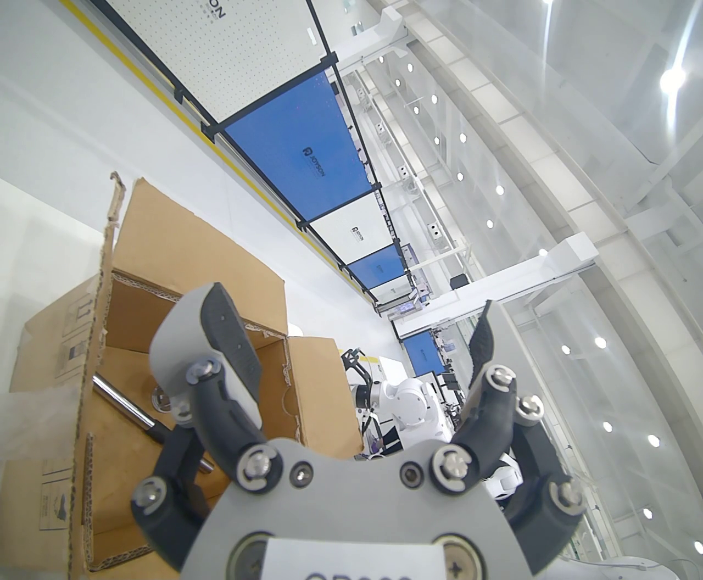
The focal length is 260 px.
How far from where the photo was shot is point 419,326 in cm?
650.0

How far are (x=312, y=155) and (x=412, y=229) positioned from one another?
5.143 meters

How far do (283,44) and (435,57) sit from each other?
6.272 metres

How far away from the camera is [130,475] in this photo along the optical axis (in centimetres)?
30.4

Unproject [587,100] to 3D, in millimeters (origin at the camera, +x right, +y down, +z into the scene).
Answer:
(3880, -3221, 4045)

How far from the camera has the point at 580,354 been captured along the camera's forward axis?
232.42 inches

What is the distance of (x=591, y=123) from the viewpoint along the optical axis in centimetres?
418.5

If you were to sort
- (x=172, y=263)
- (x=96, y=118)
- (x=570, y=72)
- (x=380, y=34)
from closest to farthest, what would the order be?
(x=172, y=263)
(x=96, y=118)
(x=570, y=72)
(x=380, y=34)

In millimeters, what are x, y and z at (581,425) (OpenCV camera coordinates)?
(5354, 3241, 5921)

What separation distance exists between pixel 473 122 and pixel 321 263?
5.413m

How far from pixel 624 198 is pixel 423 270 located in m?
4.274

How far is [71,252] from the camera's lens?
0.343 meters

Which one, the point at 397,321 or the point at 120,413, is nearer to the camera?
the point at 120,413

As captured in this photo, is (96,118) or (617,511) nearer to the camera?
(96,118)

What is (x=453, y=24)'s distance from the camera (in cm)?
565.2

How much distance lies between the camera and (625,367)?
4.836m

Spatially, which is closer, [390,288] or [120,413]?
[120,413]

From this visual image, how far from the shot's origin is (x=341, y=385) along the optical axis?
1.719 feet

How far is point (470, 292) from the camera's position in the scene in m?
6.006

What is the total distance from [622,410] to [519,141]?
6.056 m

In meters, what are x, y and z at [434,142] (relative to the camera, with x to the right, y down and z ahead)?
(2.212, -4.286, 7.483)

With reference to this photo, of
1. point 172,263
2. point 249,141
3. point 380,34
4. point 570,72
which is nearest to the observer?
point 172,263

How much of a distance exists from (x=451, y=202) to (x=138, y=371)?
810.3 cm
